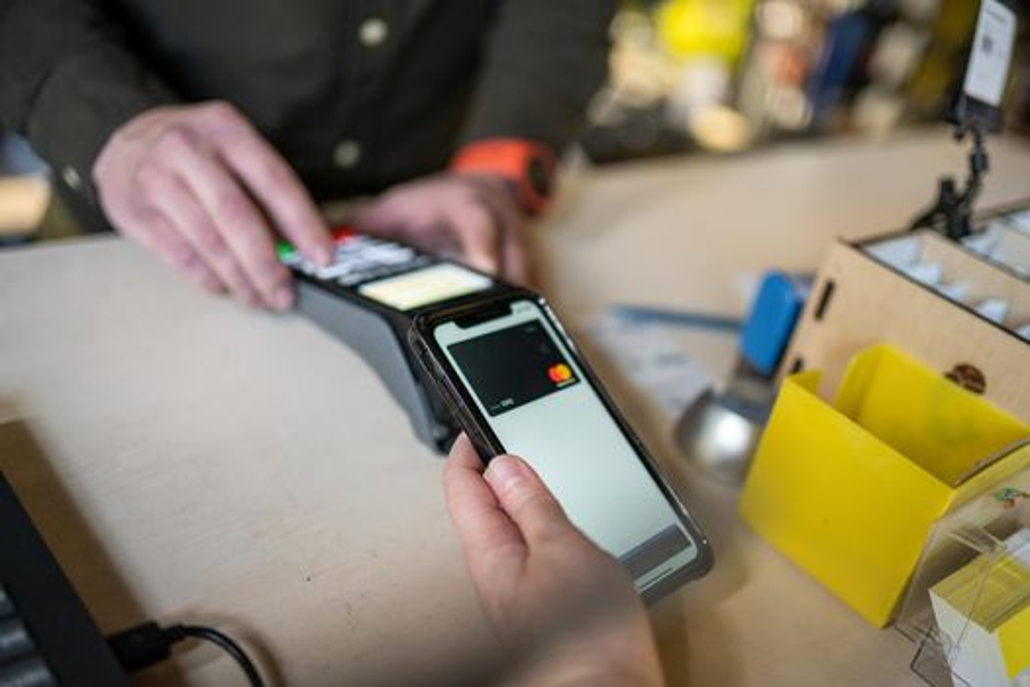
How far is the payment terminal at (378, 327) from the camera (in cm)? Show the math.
Edge pixels: (281, 244), (448, 450)
Physical span across the view ≈ 18.2 cm
Span in the image = √((448 - 281)² + (450 - 244)²) = 265 px
Focal length ≈ 820 px
Depth = focal length · physical span / span in the image = 820 · 18.2 / 265 = 56.3 cm
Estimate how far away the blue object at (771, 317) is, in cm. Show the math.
Edge pixels: (798, 274), (759, 374)
Physical span across the view ≈ 7.9 cm
Span in the image = √((798 - 759)² + (374 - 274)²) = 107 px
Depth = focal length · physical span / span in the image = 820 · 7.9 / 107 = 60.5 cm
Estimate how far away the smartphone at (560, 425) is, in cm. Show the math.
Edge pixels: (460, 305), (658, 598)
Physical span across the view ≈ 19.3 cm
Span in the image = √((658 - 460)² + (598 - 305)²) = 354 px
Depth = focal length · physical span / span in the image = 820 · 19.3 / 354 = 44.7 cm
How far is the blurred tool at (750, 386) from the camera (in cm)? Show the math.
Edge pixels: (781, 270), (701, 471)
Physical span across the view ≈ 14.9 cm
Span in the image = √((781 - 701)² + (471 - 270)²) = 216 px
Depth = focal length · physical span / span in the image = 820 · 14.9 / 216 = 56.6 cm
